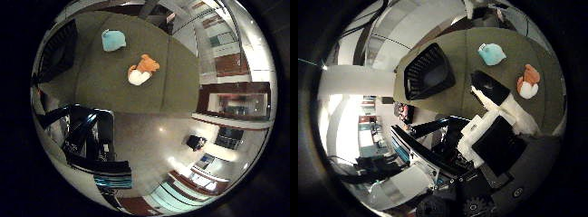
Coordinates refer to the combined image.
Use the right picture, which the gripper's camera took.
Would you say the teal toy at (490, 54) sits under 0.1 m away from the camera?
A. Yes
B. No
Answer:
B
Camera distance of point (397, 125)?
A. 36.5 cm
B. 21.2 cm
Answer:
A
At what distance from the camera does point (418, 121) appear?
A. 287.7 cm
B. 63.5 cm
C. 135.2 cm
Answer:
C
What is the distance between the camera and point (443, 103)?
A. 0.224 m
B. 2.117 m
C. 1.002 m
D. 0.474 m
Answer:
D
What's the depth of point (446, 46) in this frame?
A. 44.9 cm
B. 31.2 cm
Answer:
A
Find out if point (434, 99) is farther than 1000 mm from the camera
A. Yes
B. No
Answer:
B
